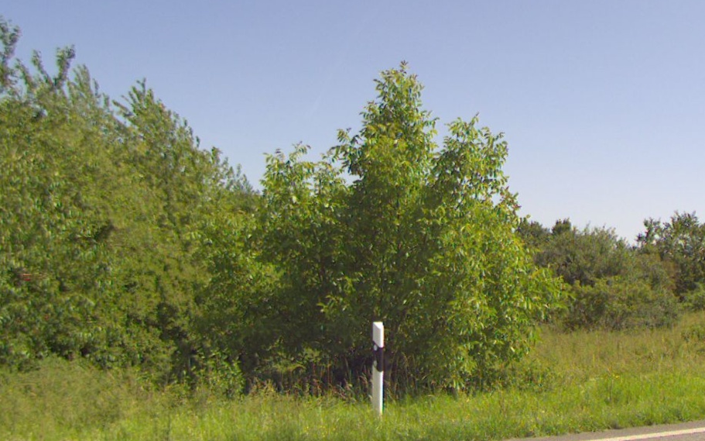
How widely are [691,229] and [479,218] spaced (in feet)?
156

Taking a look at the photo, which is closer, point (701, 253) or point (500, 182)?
point (500, 182)

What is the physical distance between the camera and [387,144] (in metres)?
11.1

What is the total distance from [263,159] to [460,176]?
9.80 ft

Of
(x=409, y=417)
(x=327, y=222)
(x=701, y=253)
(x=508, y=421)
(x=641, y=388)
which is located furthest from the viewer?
(x=701, y=253)

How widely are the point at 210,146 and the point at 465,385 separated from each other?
67.3 feet

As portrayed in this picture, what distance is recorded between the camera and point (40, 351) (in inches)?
522

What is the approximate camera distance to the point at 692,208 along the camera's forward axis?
53.4m

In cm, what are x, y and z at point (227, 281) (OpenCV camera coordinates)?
(-206, 99, 1289)

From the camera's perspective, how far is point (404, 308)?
38.4ft

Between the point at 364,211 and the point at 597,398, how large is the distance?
5174mm

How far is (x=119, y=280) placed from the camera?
1813 centimetres

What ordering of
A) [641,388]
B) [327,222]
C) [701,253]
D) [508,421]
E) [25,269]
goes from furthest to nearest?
1. [701,253]
2. [25,269]
3. [327,222]
4. [641,388]
5. [508,421]

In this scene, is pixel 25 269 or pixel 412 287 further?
pixel 25 269

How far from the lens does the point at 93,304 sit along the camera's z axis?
53.1 ft

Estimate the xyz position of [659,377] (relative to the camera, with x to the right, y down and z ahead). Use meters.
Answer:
(4.64, 2.26, 10.99)

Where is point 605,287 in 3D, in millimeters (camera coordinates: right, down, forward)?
(9022, 2274, 26328)

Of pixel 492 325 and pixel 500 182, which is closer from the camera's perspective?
pixel 500 182

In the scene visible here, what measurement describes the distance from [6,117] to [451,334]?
11887mm

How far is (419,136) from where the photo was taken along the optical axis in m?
11.9

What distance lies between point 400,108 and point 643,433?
6.11 m

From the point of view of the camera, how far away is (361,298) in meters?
12.1

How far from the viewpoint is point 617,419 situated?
27.0 feet
